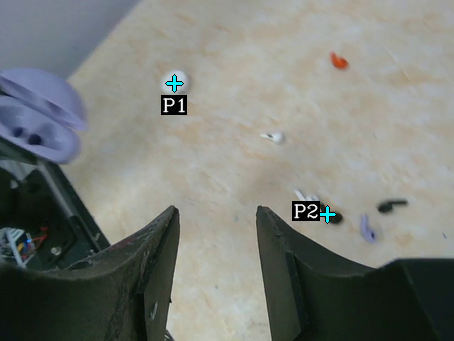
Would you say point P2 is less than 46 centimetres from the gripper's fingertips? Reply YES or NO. YES.
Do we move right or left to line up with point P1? Left, judging by the image.
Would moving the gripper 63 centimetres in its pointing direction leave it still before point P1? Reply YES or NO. NO.
